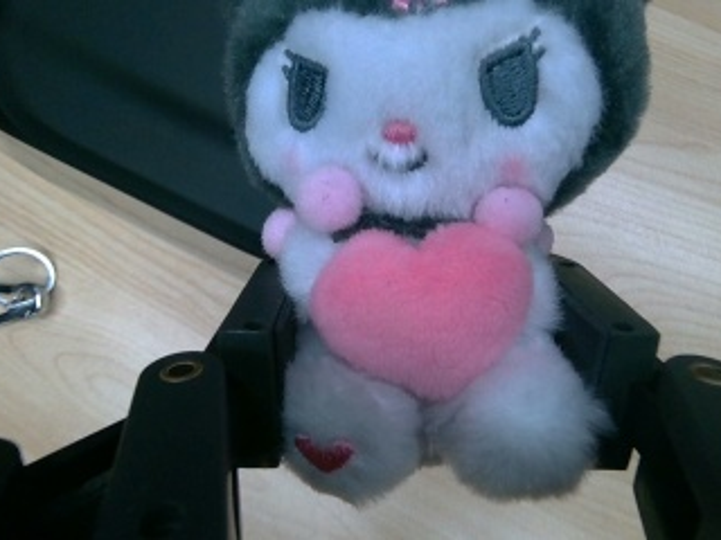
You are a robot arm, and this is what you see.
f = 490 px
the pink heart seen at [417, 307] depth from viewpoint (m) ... 0.07
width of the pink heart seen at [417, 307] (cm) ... 3
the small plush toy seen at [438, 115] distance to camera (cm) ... 7
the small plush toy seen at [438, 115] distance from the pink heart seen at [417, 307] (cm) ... 3
